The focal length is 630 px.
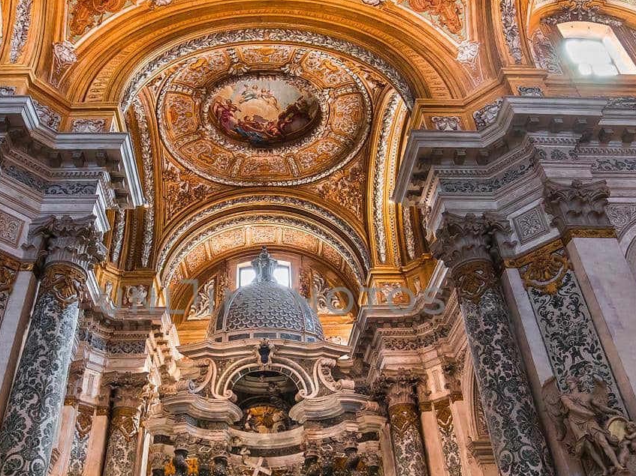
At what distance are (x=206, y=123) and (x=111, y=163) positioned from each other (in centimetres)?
707

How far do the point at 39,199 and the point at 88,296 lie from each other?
2.93 meters

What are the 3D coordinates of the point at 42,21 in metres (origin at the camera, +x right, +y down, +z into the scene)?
(-4.76, -3.71, 10.81)

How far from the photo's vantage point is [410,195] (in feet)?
35.1

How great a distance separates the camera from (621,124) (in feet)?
32.6

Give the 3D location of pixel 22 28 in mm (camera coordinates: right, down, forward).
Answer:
(-5036, -3547, 10630)

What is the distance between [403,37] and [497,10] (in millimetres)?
1686

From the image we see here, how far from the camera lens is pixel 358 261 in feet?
55.2

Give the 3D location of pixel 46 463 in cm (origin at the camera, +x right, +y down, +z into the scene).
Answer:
(-314, 261, 681)

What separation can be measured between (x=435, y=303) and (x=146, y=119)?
8153mm

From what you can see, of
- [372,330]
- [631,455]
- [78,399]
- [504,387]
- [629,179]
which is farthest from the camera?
[372,330]

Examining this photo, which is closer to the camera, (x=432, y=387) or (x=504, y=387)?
(x=504, y=387)

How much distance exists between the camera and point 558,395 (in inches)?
286

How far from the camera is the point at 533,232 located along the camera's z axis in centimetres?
902

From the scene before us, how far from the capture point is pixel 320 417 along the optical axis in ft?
50.2

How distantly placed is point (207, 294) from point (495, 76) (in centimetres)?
1136

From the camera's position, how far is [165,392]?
1489cm

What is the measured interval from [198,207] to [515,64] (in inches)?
358

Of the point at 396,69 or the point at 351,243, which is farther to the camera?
the point at 351,243

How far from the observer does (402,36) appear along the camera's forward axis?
12.4 meters

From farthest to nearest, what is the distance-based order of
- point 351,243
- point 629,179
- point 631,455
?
point 351,243 > point 629,179 > point 631,455

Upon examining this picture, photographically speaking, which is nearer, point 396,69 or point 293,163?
point 396,69

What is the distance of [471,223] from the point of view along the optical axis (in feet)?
30.0
